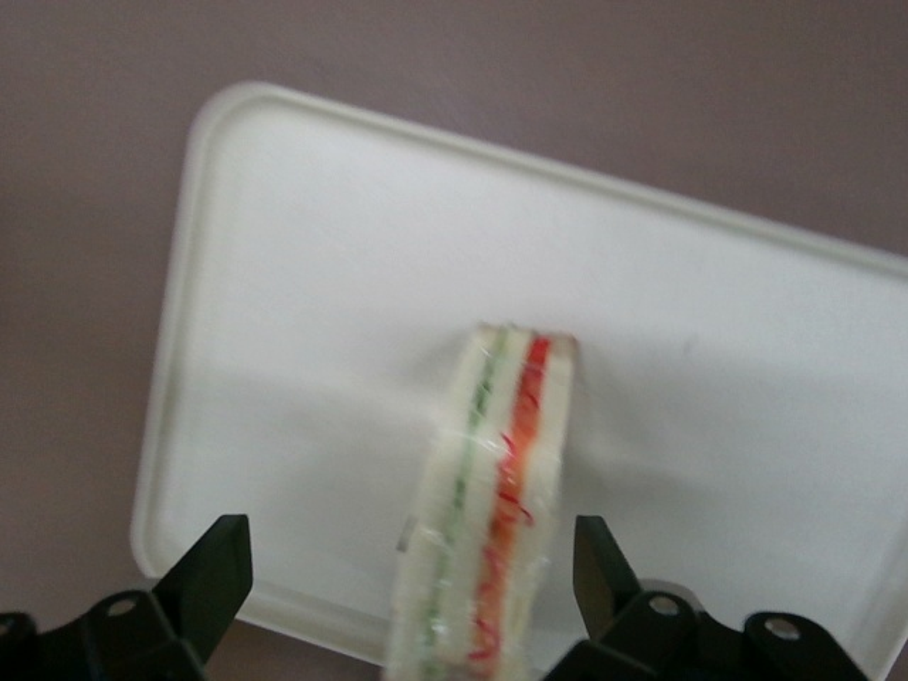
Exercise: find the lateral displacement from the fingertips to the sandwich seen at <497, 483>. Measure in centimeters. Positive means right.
+3
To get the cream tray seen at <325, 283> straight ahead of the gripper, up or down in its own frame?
up
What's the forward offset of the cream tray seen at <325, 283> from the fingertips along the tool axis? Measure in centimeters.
11
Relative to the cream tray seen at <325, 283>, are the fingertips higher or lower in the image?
lower
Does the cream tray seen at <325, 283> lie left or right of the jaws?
left
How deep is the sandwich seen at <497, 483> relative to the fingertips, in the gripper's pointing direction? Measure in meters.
0.04
